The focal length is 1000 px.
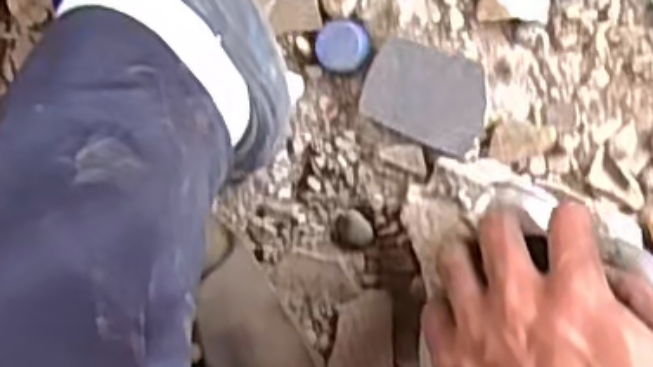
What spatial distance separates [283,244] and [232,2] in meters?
0.152

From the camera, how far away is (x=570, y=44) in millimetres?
594

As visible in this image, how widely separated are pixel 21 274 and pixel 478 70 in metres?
0.296

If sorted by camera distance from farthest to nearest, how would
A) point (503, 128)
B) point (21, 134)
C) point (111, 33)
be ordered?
point (503, 128) > point (111, 33) > point (21, 134)

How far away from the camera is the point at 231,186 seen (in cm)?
63.4

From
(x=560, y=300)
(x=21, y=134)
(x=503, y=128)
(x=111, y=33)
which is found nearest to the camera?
(x=560, y=300)

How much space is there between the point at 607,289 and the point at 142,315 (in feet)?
0.647

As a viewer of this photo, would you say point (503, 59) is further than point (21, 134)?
Yes

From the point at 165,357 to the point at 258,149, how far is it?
0.188 m

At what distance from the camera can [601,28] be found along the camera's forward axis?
1.937ft

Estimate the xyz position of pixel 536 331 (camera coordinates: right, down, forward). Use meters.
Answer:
(0.086, 0.061, 0.408)

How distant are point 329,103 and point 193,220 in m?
0.141

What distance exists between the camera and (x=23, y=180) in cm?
43.7

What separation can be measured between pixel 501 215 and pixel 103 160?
0.605 feet

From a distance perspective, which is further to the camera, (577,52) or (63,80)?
(577,52)

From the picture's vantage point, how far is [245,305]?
600mm

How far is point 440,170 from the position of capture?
1.920 ft

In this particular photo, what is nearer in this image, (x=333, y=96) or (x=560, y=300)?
(x=560, y=300)

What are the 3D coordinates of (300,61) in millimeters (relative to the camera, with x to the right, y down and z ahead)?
(-16, -76, 624)

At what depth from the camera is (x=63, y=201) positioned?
438 millimetres

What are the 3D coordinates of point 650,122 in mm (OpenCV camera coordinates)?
(193, -37, 586)

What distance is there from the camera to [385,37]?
605 mm

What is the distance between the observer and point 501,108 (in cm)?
59.2
